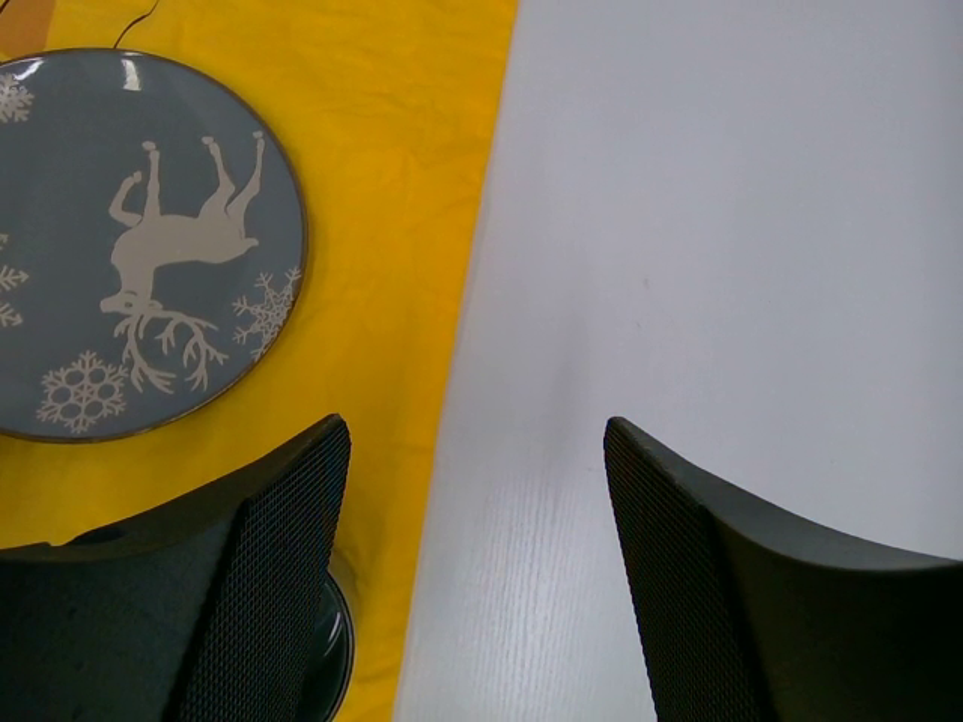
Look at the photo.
Where would the plate @ <155, 233> land, top or bottom, once the image is given a quarter-turn clockwise?
A: top B: bottom
A
Would cropping away the left half of the photo leave the plate @ <155, 233> in it?
A: no B: yes
A
